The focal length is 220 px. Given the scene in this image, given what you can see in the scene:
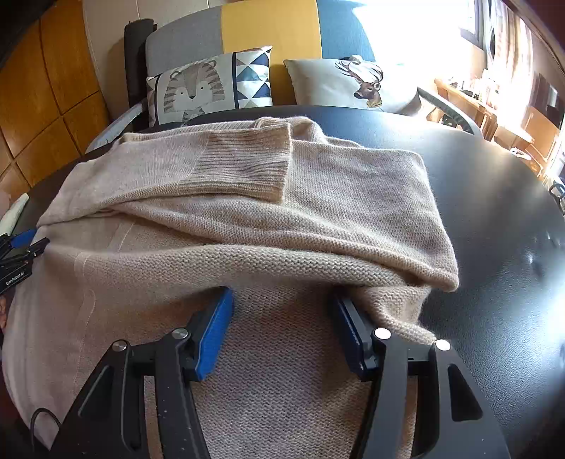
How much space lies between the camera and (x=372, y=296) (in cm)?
9.4

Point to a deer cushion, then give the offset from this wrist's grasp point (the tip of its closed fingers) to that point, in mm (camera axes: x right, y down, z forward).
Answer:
[353, 85], offset (248, -533, 434)

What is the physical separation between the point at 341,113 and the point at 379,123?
0.06 metres

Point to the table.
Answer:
(494,247)

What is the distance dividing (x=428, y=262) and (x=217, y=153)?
16.4 cm

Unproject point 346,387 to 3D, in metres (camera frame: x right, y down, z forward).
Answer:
(0.034, 0.075, 0.085)

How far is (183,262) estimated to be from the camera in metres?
0.10

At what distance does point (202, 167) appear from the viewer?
147 millimetres

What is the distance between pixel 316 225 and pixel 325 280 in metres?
0.03

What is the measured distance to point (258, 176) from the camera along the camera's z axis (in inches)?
5.38

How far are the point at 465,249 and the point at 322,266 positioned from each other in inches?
5.83

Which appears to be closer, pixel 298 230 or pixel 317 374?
pixel 317 374

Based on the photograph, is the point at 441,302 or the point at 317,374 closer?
the point at 317,374

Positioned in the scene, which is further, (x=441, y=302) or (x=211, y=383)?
(x=441, y=302)

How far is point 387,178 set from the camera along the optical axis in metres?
0.15

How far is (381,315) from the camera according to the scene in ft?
0.28

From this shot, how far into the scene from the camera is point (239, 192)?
0.13 meters

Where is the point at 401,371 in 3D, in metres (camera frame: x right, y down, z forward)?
(0.041, 0.045, 0.054)

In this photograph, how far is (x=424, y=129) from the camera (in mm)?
277

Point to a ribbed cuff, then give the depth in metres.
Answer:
(244, 166), 0.145 metres
